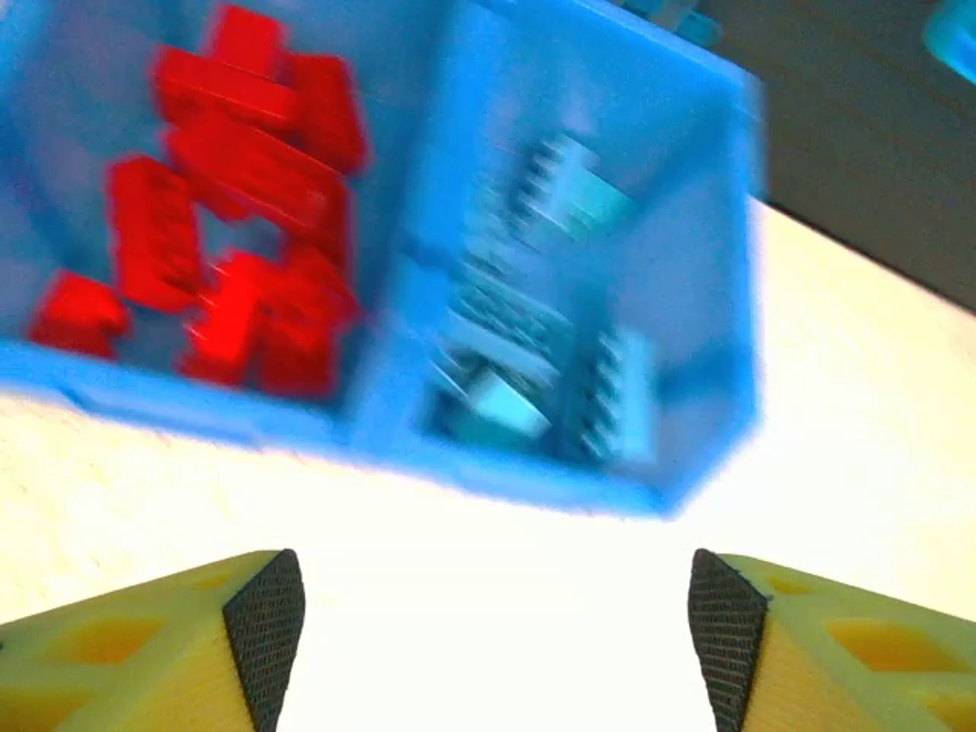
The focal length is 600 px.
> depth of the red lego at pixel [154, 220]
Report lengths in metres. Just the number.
0.261
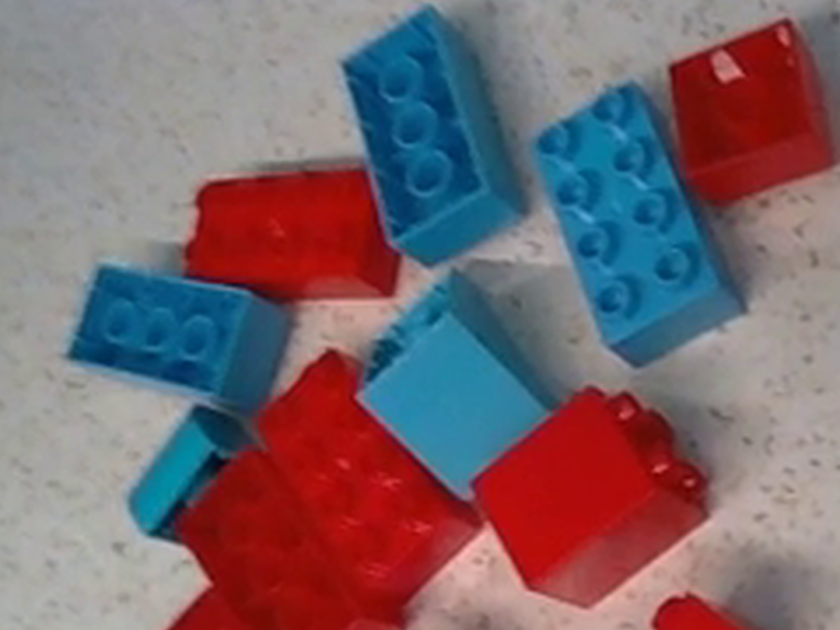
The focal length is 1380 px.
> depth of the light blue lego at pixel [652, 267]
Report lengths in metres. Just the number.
0.322
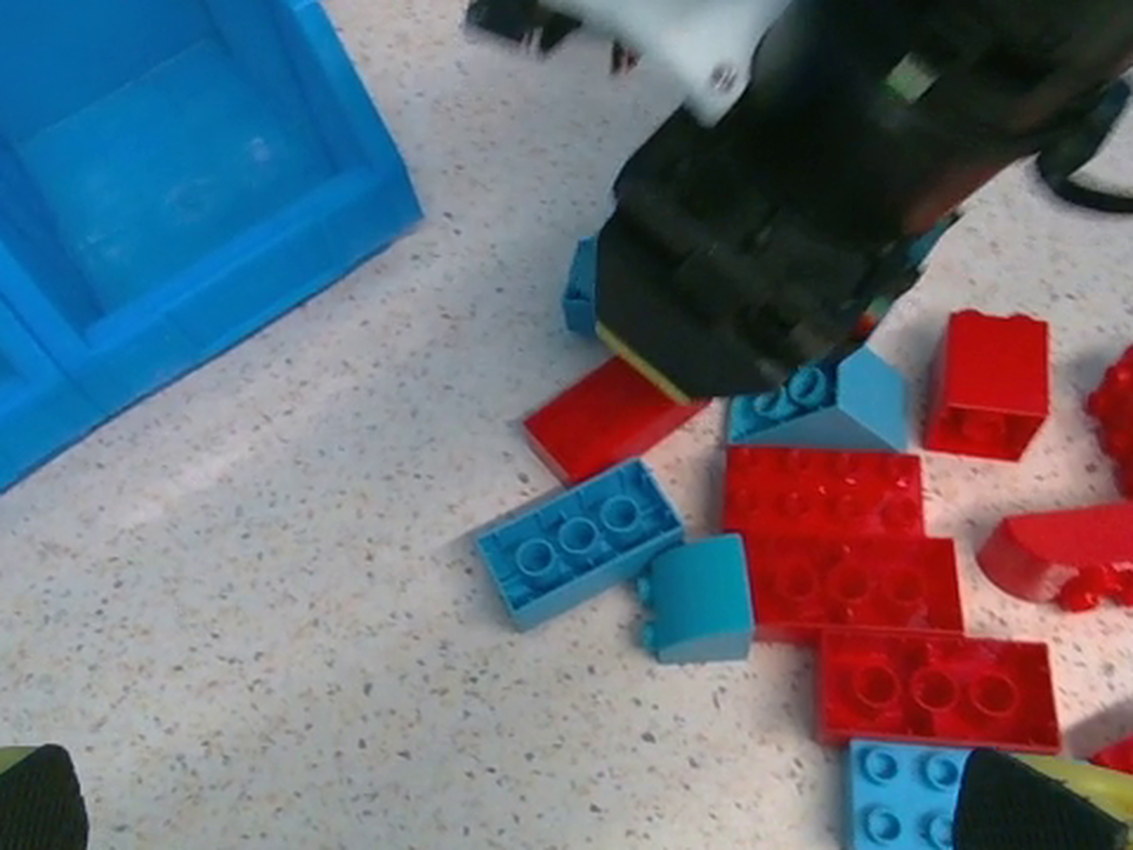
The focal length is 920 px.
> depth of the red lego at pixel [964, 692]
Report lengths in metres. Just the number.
0.264
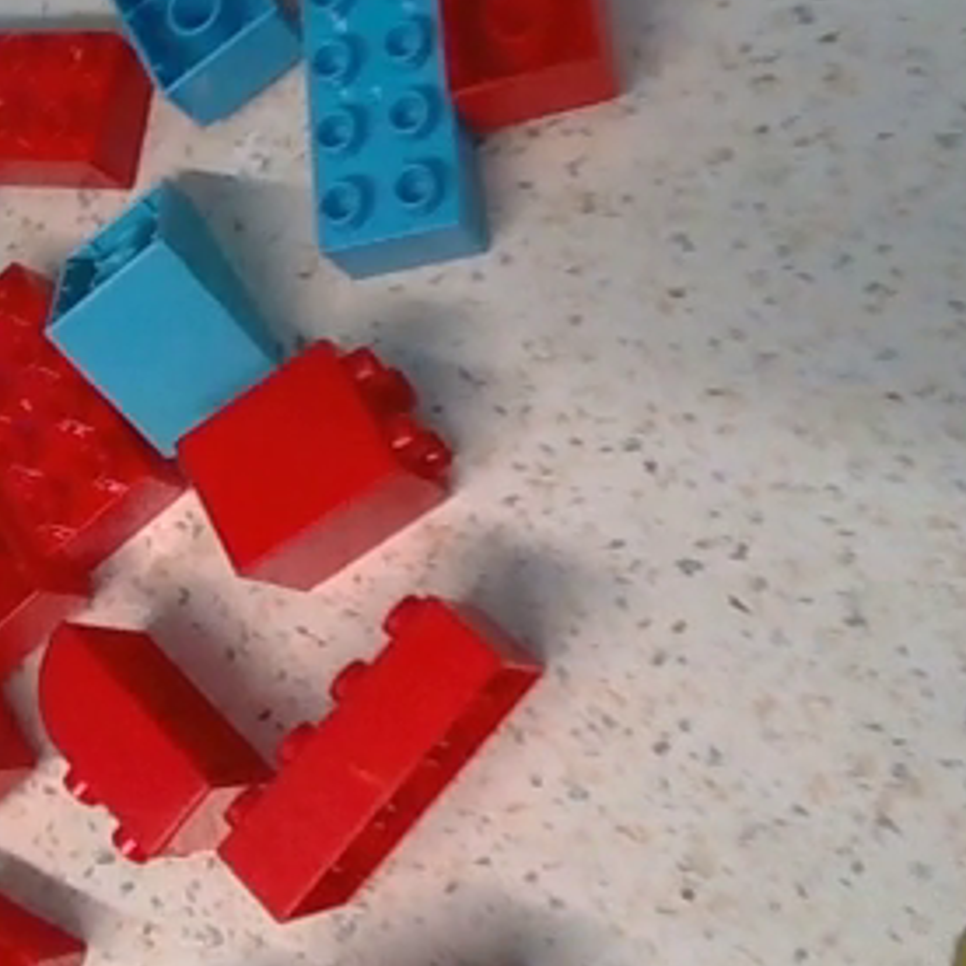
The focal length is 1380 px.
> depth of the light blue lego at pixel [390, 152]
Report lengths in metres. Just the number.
0.280
